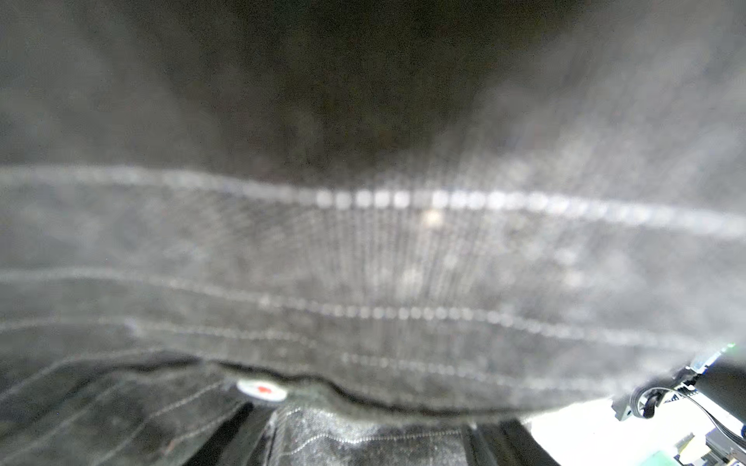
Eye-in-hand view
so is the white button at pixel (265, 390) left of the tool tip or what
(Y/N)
Y
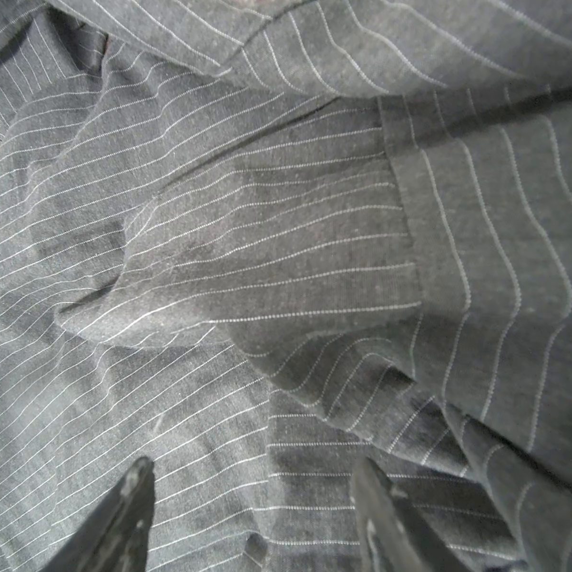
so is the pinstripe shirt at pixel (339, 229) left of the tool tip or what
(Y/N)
N
